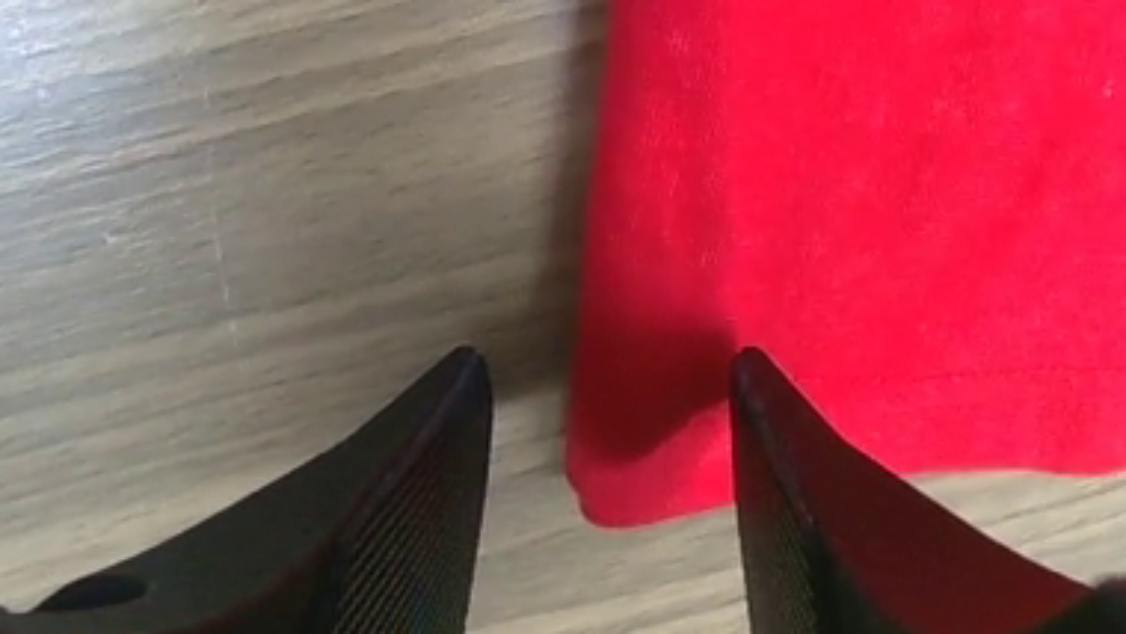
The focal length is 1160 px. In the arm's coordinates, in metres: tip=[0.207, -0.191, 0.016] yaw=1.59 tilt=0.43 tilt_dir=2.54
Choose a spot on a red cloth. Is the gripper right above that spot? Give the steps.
Red cloth: at (1100, 81)
Going straight down, the gripper lands at: (600, 373)
Error right in the picture ≈ 0.066 m
Error up in the picture ≈ 0.034 m
Picture right, in the arm's axes = (cos(yaw), sin(yaw)) = (cos(1.59), sin(1.59)) = (-0.019, 1.000)
Picture up, in the arm's axes = (-sin(yaw), cos(yaw)) = (-1.000, -0.019)
Move = error right × picture right + error up × picture up = 0.066 × (-0.019, 1.000) + 0.034 × (-1.000, -0.019) = (-0.035, 0.065) m
Target = tip + move = (0.207, -0.191) + (-0.035, 0.065) = (0.172, -0.126) m
Distance to move = √((-0.035)² + 0.065²) = 0.074 m
Lined up (within 0.02 m)? 0.074 ≥ 0.02, so no
